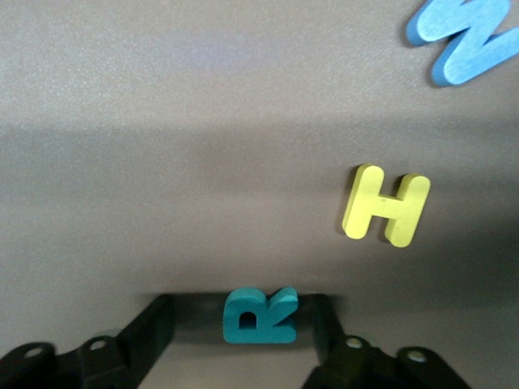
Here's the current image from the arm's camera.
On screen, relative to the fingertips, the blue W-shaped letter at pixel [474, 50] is higher.
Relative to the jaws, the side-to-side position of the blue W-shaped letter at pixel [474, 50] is 8.9 cm to the right.
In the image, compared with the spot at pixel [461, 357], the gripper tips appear higher.
